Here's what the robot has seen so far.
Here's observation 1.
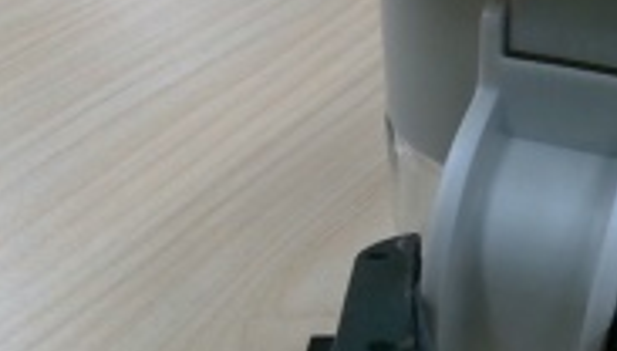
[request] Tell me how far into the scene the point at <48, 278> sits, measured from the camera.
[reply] roughly 206 mm
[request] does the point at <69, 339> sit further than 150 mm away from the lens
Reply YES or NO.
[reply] YES
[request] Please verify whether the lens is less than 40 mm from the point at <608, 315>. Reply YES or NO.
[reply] NO
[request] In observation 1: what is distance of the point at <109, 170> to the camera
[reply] roughly 236 mm
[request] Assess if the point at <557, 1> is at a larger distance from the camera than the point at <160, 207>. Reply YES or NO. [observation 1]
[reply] NO
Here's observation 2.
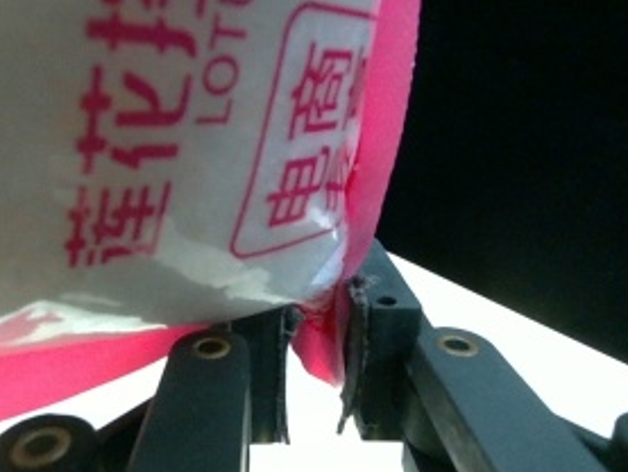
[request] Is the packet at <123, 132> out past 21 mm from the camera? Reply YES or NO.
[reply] YES
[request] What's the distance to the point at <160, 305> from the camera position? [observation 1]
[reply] roughly 193 mm
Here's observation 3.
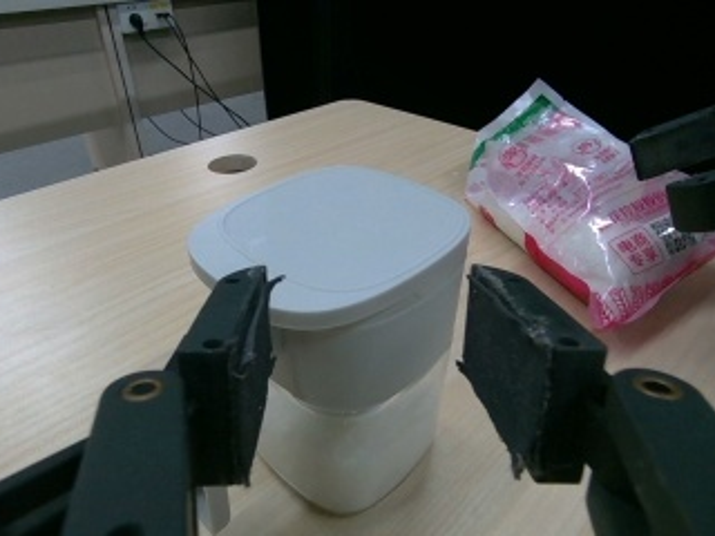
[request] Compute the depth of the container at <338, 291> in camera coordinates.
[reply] roughly 131 mm
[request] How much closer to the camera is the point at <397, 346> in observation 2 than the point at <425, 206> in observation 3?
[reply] 92 mm
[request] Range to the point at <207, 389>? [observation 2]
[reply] roughly 61 mm
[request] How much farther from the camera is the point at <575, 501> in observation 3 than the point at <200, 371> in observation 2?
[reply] 139 mm
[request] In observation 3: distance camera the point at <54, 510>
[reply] roughly 59 mm
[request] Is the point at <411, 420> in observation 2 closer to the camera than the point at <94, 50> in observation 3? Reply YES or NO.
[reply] YES
